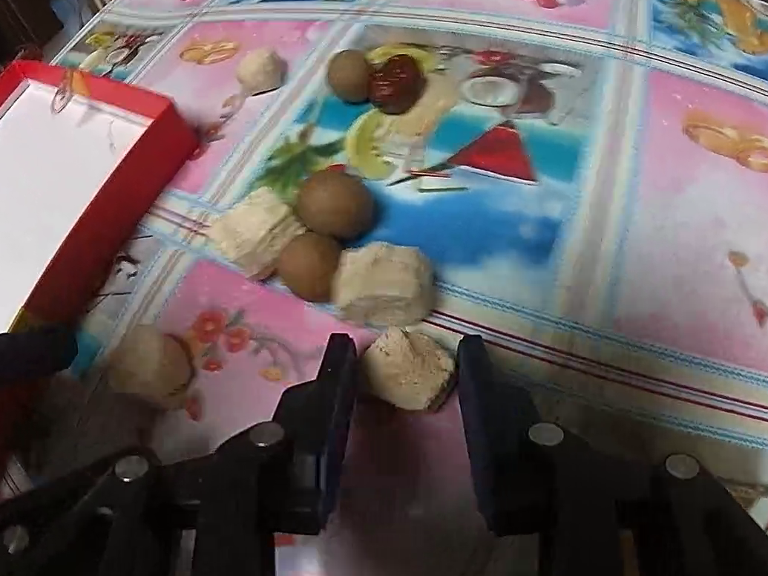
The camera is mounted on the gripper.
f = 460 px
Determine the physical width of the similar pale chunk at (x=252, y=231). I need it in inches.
I'd estimate 1.0 inches.

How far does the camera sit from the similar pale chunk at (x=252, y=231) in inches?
5.3 inches from the camera.

